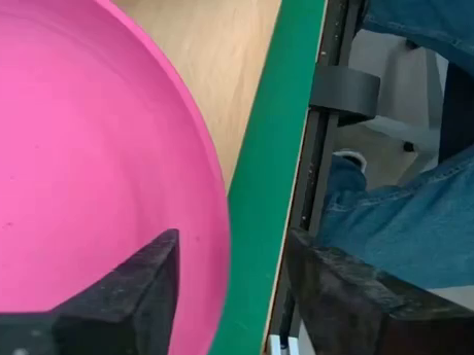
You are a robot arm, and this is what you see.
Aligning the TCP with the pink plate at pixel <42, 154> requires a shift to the left.
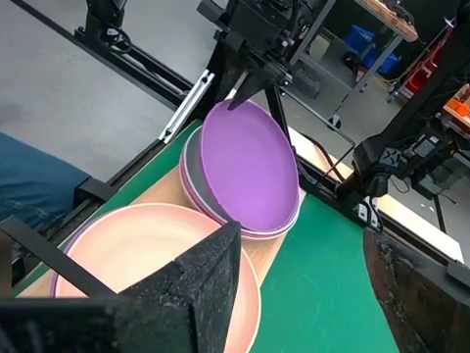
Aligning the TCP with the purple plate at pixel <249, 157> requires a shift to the left.
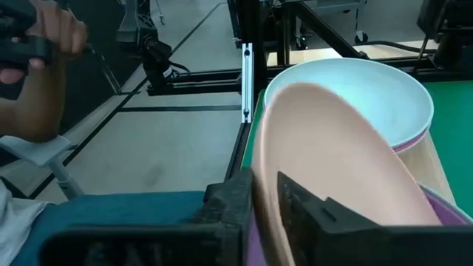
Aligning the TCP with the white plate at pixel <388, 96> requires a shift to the right.
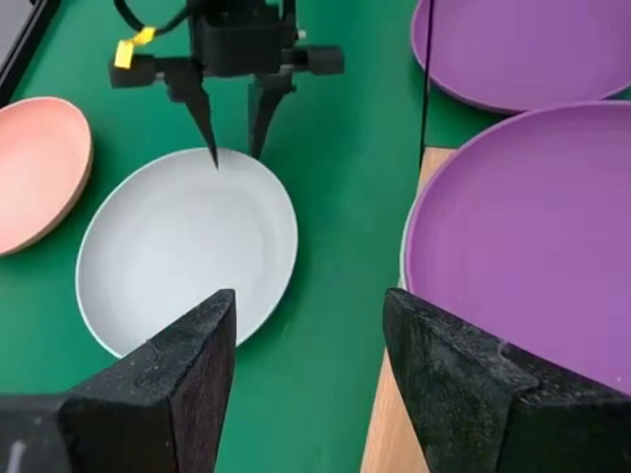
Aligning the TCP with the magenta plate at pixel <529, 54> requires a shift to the right.
